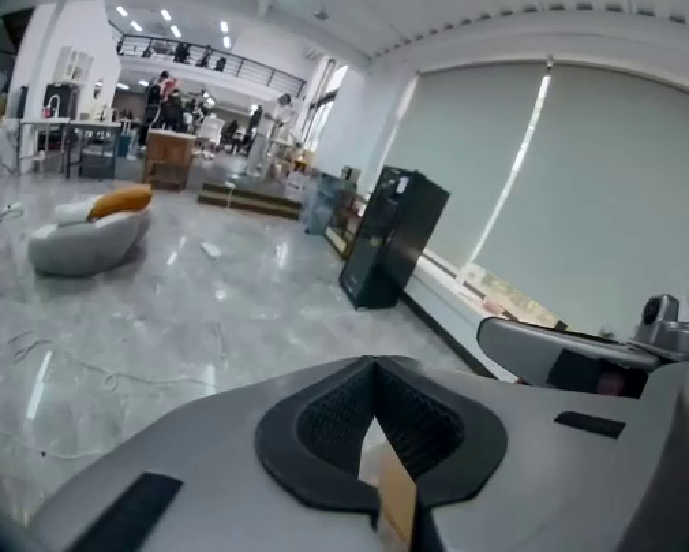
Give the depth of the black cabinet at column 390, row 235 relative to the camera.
1.30 metres

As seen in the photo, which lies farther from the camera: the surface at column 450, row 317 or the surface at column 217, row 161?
the surface at column 217, row 161

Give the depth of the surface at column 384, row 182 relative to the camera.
1.36 metres

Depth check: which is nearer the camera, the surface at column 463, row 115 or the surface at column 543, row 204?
the surface at column 543, row 204

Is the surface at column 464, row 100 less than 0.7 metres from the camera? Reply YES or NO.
NO

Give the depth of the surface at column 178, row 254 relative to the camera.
1.34 metres

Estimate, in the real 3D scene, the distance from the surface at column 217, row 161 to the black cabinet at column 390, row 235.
4.52 metres

